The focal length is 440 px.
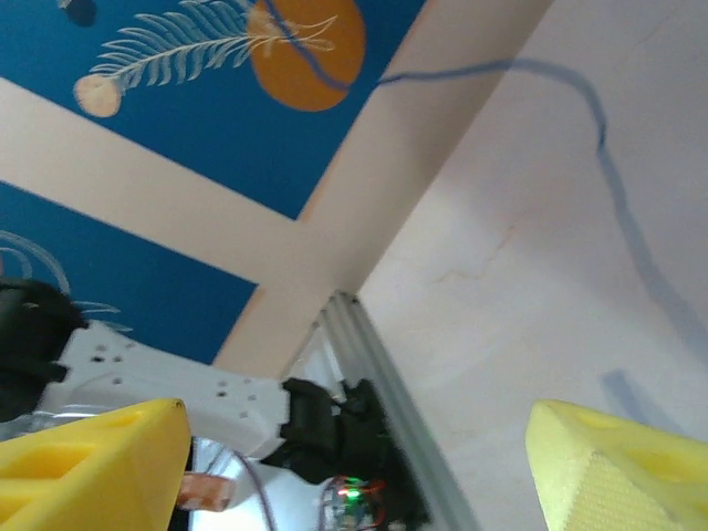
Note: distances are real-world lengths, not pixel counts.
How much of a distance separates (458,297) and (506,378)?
0.120 m

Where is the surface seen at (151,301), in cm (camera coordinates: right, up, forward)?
(-31.8, -5.7, 68.6)

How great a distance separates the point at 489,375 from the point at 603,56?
35.5cm

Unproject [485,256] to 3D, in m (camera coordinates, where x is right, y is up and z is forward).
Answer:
(0.150, 0.011, 0.488)

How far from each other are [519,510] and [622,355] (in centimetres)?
14.6

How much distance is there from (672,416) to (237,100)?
574 mm

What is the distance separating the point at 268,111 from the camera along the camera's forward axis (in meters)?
0.602

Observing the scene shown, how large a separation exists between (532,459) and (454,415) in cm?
36.7

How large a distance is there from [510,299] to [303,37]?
426 millimetres

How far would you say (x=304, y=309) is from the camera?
76.3 cm

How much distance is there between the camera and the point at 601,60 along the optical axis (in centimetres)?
45.6

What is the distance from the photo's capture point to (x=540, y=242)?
0.429m

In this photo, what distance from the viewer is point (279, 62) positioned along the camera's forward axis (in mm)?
578

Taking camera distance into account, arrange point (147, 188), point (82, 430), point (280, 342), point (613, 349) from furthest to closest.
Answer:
point (280, 342), point (147, 188), point (613, 349), point (82, 430)

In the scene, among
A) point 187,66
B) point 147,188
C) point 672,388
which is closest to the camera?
point 672,388

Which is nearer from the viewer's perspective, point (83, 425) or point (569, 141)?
point (83, 425)

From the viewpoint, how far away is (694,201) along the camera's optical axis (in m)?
0.323

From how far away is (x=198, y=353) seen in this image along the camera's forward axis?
0.749 m

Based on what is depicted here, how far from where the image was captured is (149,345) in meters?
0.720

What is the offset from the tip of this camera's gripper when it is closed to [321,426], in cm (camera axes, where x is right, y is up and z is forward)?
(-3.1, -12.5, 33.3)

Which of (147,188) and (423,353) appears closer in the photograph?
(423,353)

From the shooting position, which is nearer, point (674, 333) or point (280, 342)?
point (674, 333)

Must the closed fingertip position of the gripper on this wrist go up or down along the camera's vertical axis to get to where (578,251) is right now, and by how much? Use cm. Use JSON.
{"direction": "up", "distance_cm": 4.6}

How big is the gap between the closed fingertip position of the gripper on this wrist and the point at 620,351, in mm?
309

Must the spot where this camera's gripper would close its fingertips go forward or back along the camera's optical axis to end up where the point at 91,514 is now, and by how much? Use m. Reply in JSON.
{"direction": "back", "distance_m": 0.032}

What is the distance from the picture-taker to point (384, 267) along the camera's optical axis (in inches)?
25.96

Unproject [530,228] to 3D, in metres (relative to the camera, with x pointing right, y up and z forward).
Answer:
(0.184, 0.038, 0.447)
